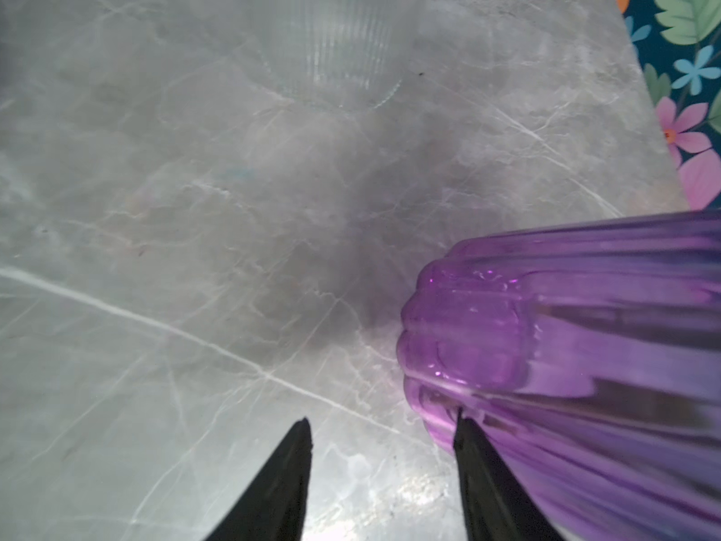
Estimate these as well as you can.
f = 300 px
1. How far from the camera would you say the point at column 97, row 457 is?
14.1 centimetres
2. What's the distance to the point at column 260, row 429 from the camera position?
15.3 centimetres
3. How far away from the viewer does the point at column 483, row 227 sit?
18.4 centimetres
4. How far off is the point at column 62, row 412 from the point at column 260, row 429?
8.1 centimetres
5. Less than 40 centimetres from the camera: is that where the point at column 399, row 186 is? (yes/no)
yes
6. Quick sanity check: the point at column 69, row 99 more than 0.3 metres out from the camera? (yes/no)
no
